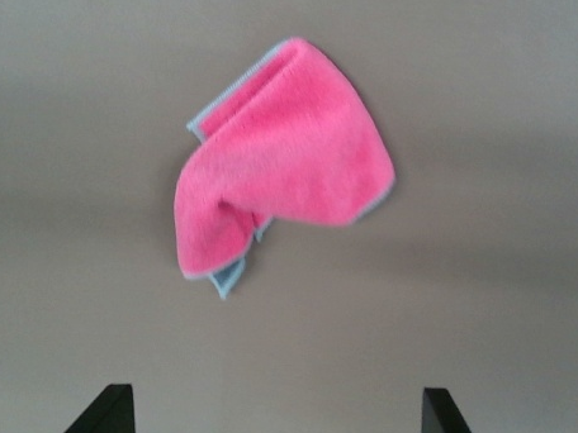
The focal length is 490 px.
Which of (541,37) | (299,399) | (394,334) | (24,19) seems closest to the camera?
(541,37)

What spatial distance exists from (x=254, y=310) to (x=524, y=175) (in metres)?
0.26

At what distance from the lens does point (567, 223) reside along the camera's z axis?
403 millimetres

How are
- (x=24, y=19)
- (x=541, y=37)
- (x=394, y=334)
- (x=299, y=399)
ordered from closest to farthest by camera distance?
1. (x=541, y=37)
2. (x=24, y=19)
3. (x=394, y=334)
4. (x=299, y=399)

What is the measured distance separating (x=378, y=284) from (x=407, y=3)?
0.765 feet

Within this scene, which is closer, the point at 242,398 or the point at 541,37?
the point at 541,37

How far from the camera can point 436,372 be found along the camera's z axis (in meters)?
0.47

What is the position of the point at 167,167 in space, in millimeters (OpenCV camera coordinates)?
(-101, -41, 418)

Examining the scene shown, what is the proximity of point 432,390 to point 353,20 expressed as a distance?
0.30 m

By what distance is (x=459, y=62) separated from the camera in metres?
0.37

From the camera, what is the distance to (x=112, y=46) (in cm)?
38.5

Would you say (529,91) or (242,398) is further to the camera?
(242,398)

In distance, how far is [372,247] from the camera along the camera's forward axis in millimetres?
427

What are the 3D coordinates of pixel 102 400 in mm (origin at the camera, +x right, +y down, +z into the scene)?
(-52, 52, 139)

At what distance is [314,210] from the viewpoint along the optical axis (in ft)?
1.27

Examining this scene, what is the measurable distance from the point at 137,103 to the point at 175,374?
0.27 meters

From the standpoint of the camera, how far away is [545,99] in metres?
0.37

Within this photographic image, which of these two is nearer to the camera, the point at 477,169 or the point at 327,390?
the point at 477,169

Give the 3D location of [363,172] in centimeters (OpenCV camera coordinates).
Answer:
(5.8, -3.4, 38.2)

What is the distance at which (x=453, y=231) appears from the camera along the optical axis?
414 mm

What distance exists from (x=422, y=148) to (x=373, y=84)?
2.59 inches

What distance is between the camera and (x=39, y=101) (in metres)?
0.41

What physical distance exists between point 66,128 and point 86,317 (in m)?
0.18
